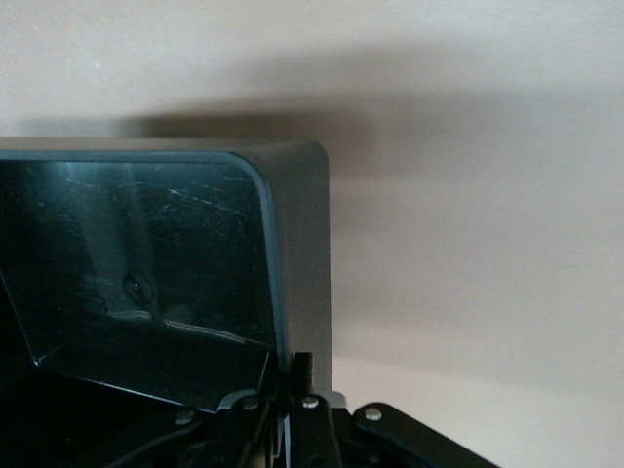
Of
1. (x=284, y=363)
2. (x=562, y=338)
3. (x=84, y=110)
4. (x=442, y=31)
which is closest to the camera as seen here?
(x=284, y=363)

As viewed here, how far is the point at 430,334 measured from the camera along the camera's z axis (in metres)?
0.355

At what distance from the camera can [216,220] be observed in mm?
254

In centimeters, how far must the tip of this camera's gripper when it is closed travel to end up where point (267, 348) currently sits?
11.8

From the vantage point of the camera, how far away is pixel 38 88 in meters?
0.367

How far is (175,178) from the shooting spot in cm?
24.7

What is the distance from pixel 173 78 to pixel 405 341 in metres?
0.320

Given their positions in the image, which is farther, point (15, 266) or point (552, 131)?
point (15, 266)

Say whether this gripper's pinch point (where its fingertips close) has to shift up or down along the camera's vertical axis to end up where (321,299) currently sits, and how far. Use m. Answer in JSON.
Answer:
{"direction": "up", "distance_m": 0.026}

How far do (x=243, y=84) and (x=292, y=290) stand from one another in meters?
0.216

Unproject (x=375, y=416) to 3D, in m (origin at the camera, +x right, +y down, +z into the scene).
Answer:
(0.018, 0.052, 0.107)

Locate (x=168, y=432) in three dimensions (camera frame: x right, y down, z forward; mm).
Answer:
(-40, 54, 102)

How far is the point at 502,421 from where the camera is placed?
37.4 cm

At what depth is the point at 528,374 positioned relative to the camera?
1.120 ft

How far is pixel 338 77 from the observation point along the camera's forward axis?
27.9cm

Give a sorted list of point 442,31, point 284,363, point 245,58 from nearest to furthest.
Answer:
point 284,363, point 442,31, point 245,58

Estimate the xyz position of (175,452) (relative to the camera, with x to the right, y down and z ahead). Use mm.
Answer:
(-38, 60, 103)

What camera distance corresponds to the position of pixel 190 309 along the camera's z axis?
29.8cm

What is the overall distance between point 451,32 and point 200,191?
19.6 cm

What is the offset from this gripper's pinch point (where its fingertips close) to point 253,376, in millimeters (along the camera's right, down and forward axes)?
(-36, 47, 120)

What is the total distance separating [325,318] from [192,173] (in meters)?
0.124

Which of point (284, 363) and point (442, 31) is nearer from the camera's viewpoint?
point (284, 363)

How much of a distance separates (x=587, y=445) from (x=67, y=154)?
47.3cm

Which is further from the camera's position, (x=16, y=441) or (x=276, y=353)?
(x=16, y=441)

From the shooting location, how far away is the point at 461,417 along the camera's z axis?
1.270 ft

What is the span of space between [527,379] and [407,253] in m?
0.167

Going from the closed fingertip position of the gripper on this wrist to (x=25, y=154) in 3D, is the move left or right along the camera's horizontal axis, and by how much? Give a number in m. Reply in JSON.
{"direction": "left", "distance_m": 0.111}
